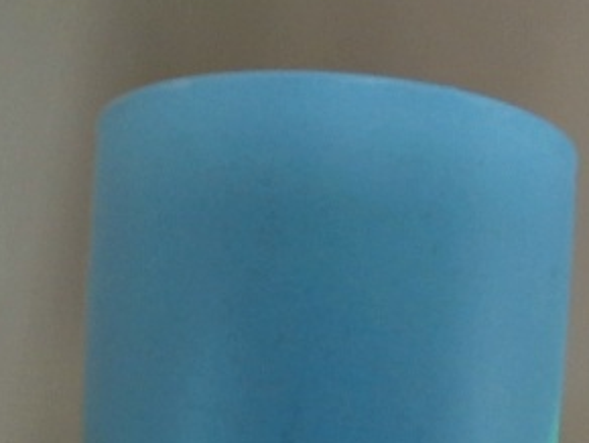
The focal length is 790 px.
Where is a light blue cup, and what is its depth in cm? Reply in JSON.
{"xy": [328, 297], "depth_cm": 9.7}
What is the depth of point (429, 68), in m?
0.44
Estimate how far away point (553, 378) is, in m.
0.12
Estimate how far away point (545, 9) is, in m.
0.46
